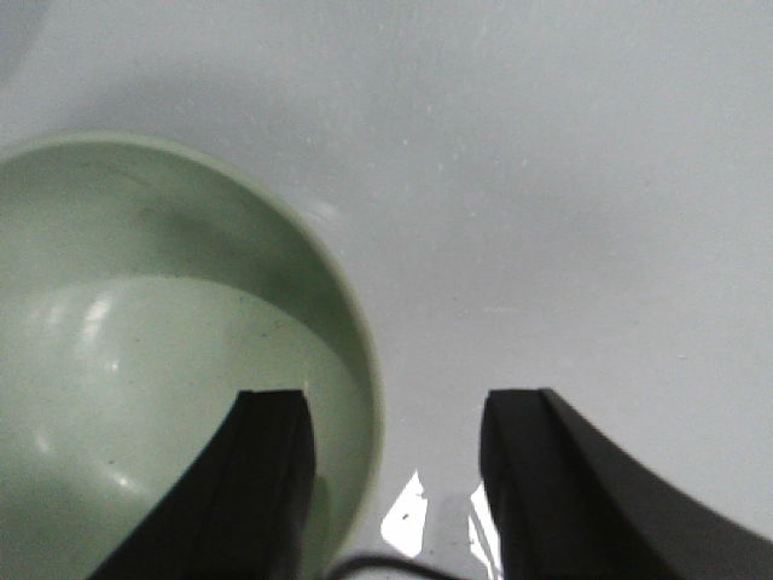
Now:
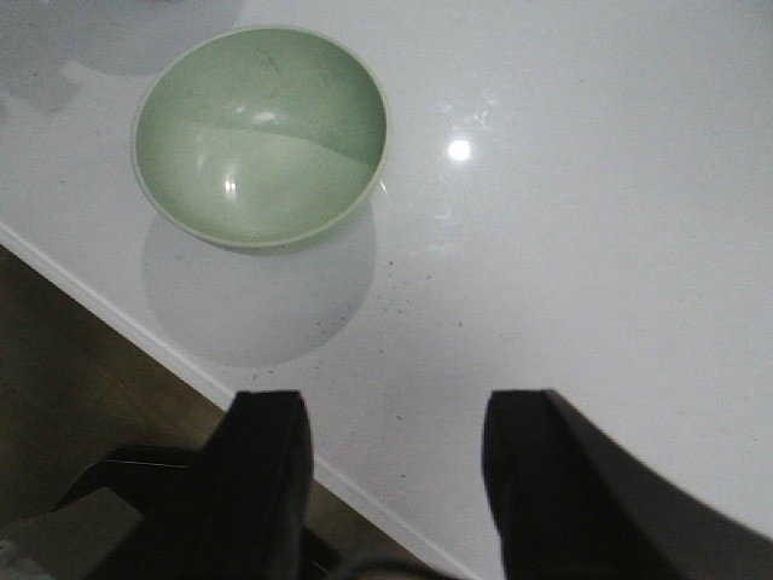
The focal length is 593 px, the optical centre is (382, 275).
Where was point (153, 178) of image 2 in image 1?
out of view
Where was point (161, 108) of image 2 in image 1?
out of view
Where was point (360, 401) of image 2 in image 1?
out of view
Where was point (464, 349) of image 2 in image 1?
out of view
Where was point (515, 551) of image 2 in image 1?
on the gripper
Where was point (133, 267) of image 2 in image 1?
out of view
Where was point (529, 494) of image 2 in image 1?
on the gripper
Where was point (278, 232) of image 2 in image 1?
hidden
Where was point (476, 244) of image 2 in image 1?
hidden
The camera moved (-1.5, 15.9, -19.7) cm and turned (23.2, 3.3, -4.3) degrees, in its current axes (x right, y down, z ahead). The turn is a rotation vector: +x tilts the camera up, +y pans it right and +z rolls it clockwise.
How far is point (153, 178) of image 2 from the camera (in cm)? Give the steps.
Same point in image 1: out of view, so can't triangulate
Depth by eye ≈ 30.8 cm
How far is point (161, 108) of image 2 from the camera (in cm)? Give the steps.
Same point in image 1: out of view, so can't triangulate
Depth by eye ≈ 32.2 cm
